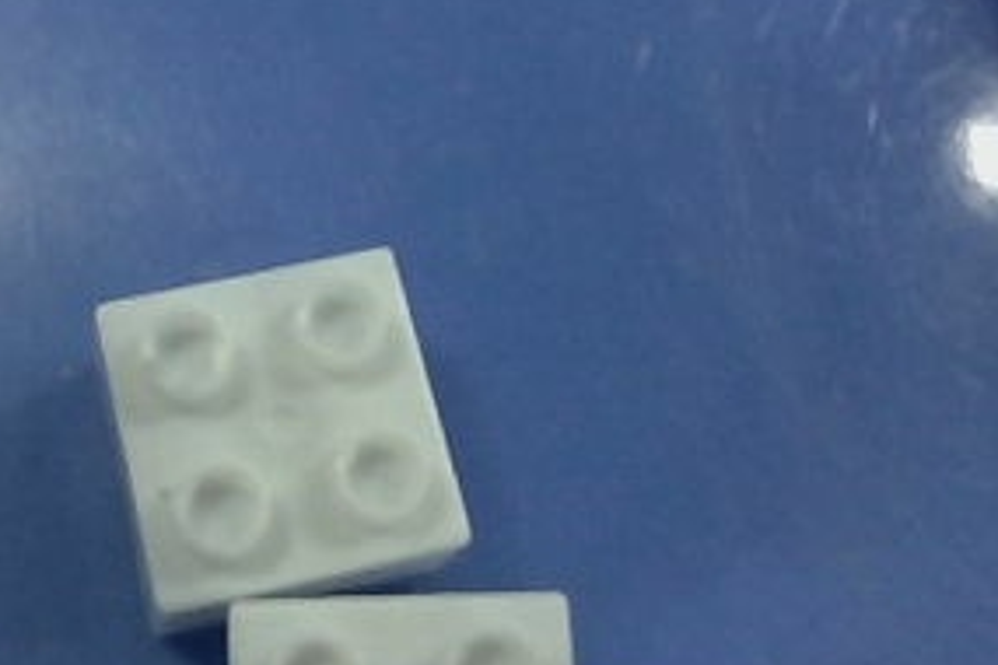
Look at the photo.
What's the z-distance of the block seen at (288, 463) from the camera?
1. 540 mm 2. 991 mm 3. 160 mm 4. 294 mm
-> 3.
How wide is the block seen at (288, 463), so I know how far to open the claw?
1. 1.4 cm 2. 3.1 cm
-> 2.
